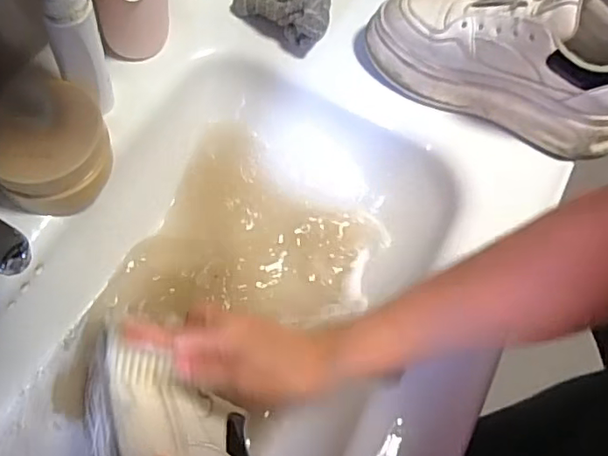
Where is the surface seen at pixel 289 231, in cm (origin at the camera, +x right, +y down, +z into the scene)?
(-2.1, 0.4, 61.7)

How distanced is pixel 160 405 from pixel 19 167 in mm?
222

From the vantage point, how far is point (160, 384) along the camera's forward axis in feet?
1.340

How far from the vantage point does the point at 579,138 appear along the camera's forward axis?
0.556 meters

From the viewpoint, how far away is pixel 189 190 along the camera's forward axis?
61.5 cm

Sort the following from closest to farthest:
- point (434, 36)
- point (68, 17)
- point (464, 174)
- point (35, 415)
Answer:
point (68, 17), point (35, 415), point (434, 36), point (464, 174)

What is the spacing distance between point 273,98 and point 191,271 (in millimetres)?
210

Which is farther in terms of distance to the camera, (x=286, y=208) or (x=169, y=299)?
(x=286, y=208)

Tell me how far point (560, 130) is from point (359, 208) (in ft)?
0.661

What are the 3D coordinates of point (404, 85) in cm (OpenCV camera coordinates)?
(9.7, -14.4, 58.6)

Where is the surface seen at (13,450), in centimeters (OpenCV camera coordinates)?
(-26.2, 20.0, 46.5)

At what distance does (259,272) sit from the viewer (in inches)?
23.27

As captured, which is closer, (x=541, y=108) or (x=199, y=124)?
(x=541, y=108)

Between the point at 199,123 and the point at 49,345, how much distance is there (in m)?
0.285

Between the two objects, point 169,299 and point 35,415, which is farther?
point 169,299

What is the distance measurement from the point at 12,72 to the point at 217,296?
29.8 centimetres

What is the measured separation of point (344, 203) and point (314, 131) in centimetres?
8.7

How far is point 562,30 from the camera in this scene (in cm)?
48.7

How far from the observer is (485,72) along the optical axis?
0.549 m

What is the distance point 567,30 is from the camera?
0.487 meters

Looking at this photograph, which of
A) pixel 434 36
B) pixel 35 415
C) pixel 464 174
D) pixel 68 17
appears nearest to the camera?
pixel 68 17

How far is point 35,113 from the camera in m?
0.452

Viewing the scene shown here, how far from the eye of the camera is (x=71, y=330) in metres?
0.525
